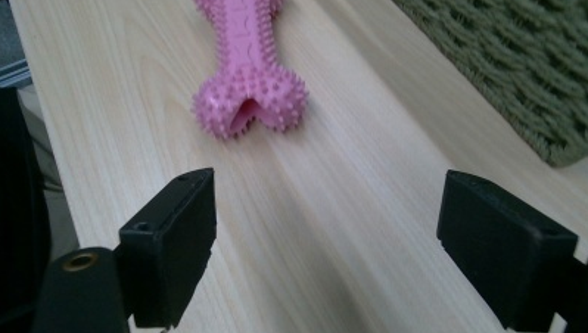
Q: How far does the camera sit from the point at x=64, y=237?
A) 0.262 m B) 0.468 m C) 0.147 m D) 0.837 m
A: A)
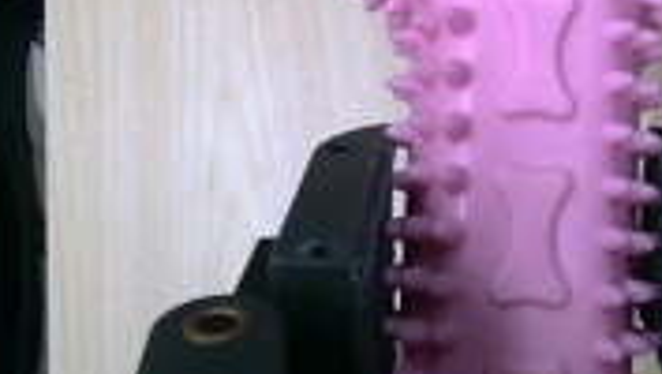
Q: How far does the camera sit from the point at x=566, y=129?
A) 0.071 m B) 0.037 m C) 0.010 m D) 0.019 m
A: A)
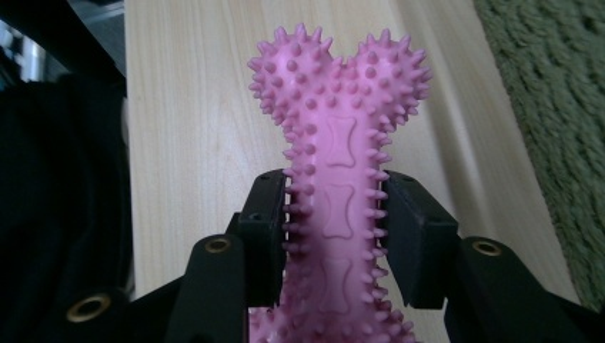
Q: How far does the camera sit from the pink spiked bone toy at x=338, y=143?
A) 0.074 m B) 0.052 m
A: A)
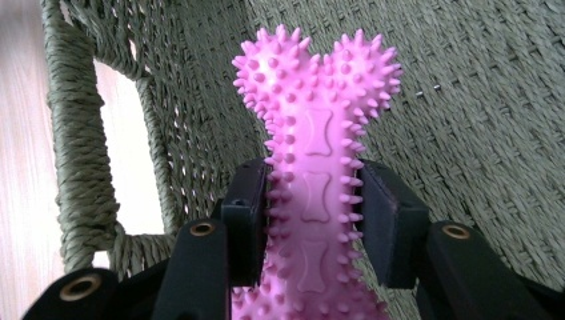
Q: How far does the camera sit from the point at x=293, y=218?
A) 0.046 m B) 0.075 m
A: B)
